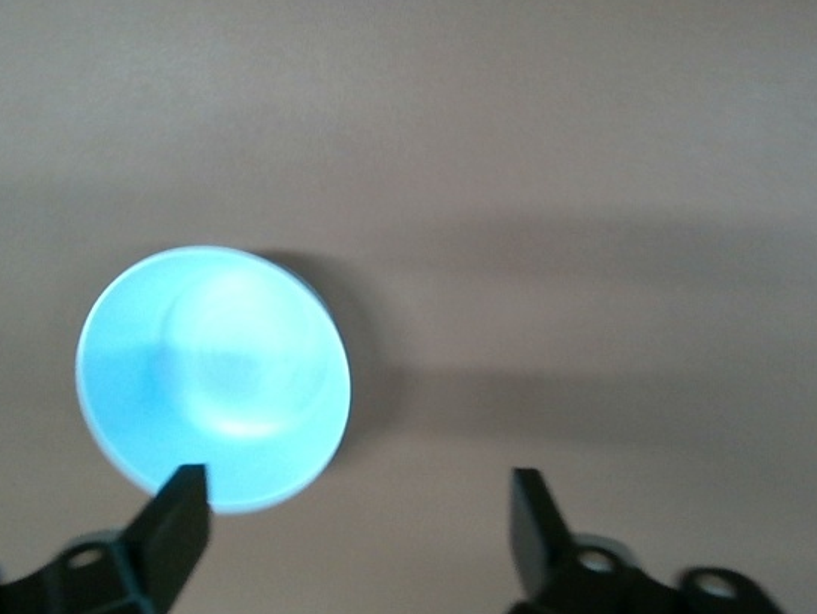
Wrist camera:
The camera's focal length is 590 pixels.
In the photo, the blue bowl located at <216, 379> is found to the left of the gripper.
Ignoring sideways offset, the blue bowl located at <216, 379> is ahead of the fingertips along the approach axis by 0.134 metres.
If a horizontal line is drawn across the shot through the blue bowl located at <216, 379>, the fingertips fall below it.
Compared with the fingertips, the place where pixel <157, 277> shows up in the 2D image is higher.
